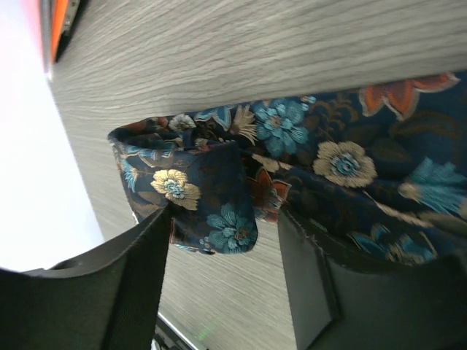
From the fingertips, the distance to the fabric at (367, 162) comes to 7.2 centimetres.
